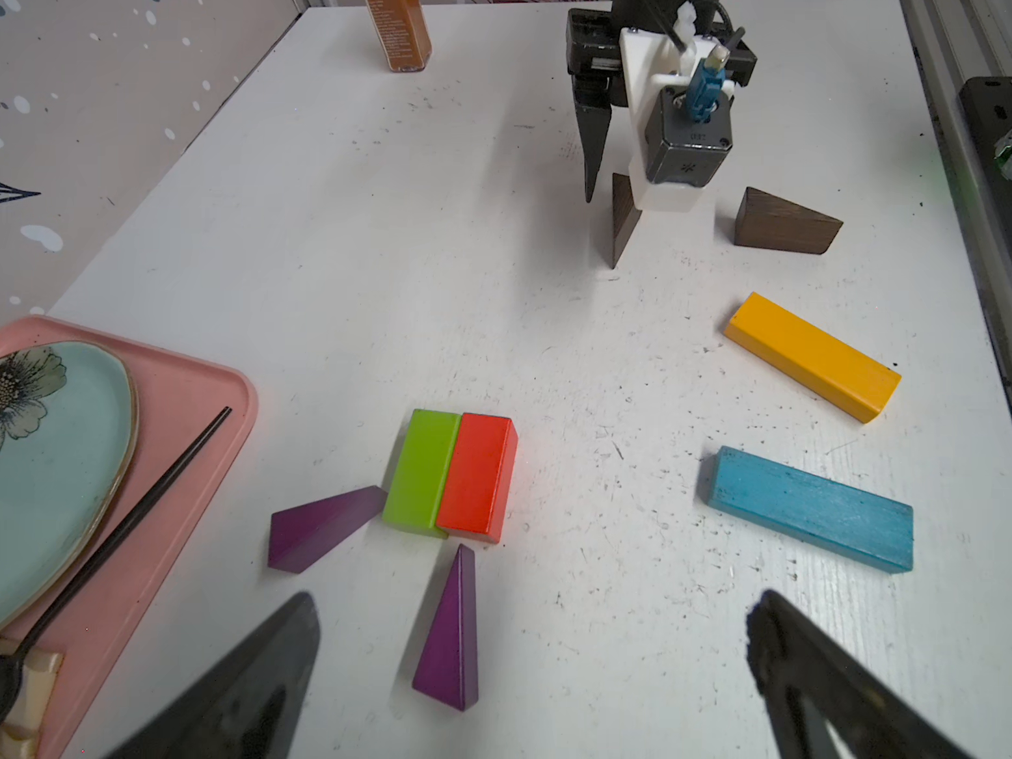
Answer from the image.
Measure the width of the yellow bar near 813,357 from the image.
Around 3.3 centimeters, I'd say.
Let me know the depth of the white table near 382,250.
Somewhere near 36.3 centimeters.
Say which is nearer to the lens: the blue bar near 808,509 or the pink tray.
The blue bar is closest.
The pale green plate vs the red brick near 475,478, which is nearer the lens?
The red brick is nearer.
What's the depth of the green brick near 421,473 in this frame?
Looks like 23.8 centimeters.
